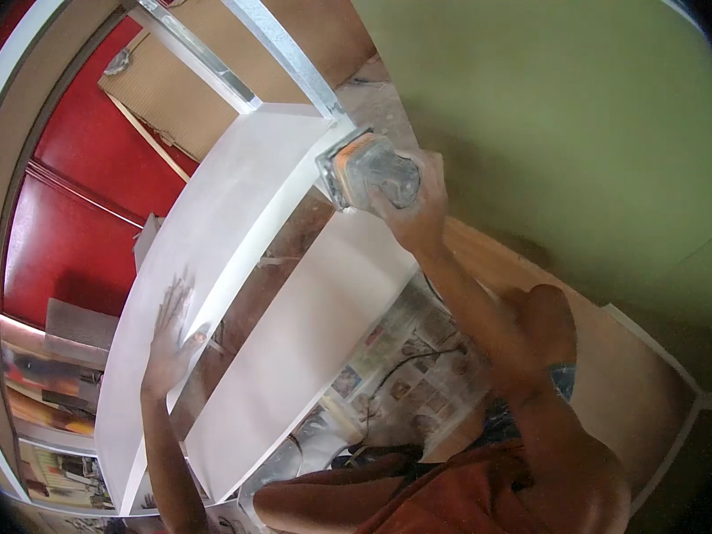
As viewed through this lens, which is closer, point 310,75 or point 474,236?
point 310,75

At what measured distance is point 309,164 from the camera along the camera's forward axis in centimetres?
34.7

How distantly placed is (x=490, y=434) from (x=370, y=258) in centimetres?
55.6

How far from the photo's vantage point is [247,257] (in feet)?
1.159

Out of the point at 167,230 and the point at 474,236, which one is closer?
the point at 167,230

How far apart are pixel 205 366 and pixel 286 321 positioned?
779 mm

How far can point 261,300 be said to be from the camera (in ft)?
4.059

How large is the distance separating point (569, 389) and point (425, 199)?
488mm

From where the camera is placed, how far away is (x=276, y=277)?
4.047ft

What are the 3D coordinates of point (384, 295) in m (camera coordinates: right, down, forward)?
(0.078, 0.078, 0.744)

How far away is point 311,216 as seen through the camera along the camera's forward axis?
1.294 m

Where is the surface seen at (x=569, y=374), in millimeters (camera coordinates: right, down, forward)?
(426, 220, 389)

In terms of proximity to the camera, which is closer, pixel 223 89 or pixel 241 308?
pixel 223 89

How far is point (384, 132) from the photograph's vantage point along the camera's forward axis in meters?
1.292

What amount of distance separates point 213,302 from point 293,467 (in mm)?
850

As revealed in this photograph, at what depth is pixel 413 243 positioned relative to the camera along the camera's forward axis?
34.4cm

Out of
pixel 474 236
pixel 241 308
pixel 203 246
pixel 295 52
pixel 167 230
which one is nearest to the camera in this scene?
pixel 295 52

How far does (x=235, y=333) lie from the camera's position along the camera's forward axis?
4.143ft

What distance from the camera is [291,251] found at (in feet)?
4.155

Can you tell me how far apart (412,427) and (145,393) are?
0.716 metres

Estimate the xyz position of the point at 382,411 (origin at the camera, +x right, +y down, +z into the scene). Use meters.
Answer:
(0.084, 0.454, 0.768)

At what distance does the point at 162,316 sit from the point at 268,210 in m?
0.255

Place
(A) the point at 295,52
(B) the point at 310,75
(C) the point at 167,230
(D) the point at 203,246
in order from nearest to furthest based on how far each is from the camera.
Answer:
(A) the point at 295,52
(B) the point at 310,75
(D) the point at 203,246
(C) the point at 167,230
